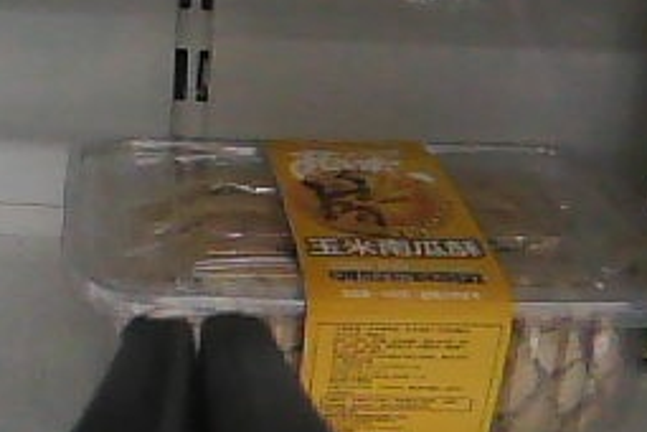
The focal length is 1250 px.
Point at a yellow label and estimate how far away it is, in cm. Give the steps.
Position in the image: (407, 326)
Opposite edges: (304, 320), (507, 289)
Apparent size = √((507 - 304)² + (320 - 289)²) = 205 px
Physical size ≈ 7.2 cm
Distance from the camera = focal length · physical size / apparent size = 1250 · 7.2 / 205 = 43.9 cm
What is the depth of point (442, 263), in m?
0.449
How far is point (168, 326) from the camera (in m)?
0.113
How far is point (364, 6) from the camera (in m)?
0.620
